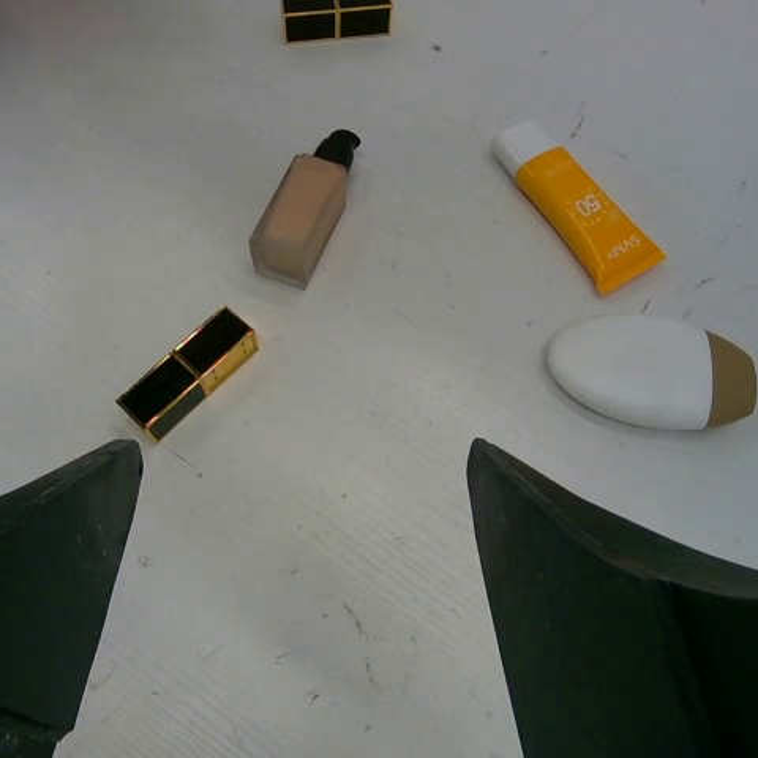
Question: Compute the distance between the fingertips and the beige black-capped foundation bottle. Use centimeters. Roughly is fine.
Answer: Measured at the fingertips, my distance to the beige black-capped foundation bottle is 21 centimetres.

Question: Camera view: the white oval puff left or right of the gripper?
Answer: The white oval puff is positioned to the gripper's right.

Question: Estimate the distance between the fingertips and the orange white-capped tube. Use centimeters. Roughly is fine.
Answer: The gap from the gripper tips to the orange white-capped tube is around 27 centimetres.

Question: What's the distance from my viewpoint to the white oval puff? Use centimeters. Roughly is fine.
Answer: The distance between the lens and the white oval puff is 30 centimetres.

